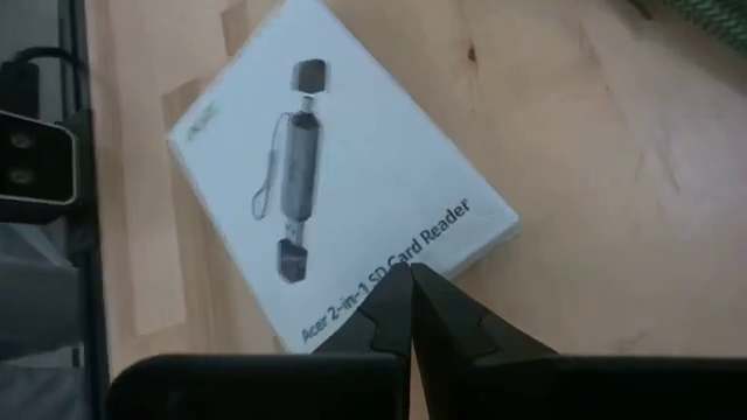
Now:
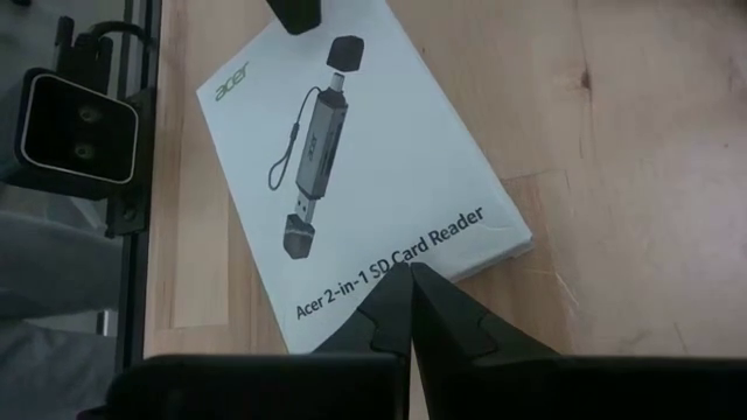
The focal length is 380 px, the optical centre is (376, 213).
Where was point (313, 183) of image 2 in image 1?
[299, 206]
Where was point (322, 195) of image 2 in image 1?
[309, 215]
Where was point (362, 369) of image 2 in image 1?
on the gripper
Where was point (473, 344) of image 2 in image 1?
on the gripper
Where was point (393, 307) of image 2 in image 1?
on the gripper
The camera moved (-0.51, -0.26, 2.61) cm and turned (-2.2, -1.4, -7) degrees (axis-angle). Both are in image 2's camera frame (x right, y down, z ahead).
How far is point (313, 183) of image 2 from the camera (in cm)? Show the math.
In image 1: (299, 206)
Lens distortion: small
Without the rotation = (299, 206) rotated by (2.2, 1.4, 7) degrees = (311, 183)
Disparity in x = 311 − 313 = -2 px, too small to triangulate
Depth ≈ 11.1 cm
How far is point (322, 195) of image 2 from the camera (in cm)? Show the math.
In image 1: (309, 215)
Lens distortion: small
Without the rotation = (309, 215) rotated by (2.2, 1.4, 7) degrees = (320, 193)
Disparity in x = 320 − 322 = -2 px, too small to triangulate
Depth ≈ 11.0 cm
